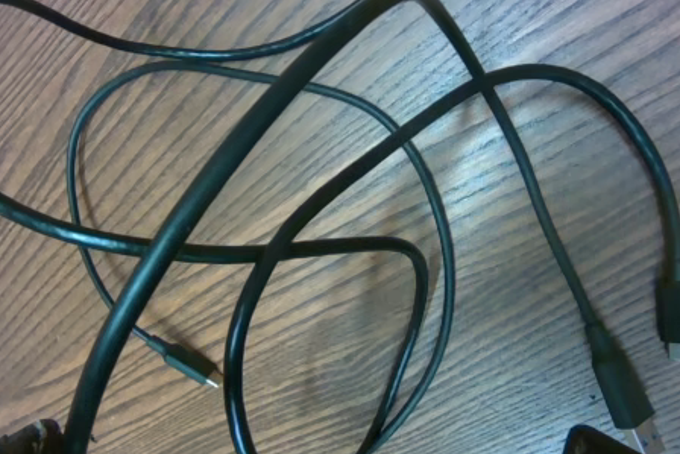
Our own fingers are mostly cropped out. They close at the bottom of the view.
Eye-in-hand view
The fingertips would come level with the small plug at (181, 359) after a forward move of 130 millimeters.
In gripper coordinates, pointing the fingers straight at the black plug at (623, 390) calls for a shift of 108 millimeters right and 43 millimeters down.
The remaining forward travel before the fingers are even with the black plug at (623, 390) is 72 millimeters.
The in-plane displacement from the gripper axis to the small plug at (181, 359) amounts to 71 millimeters left and 71 millimeters down.
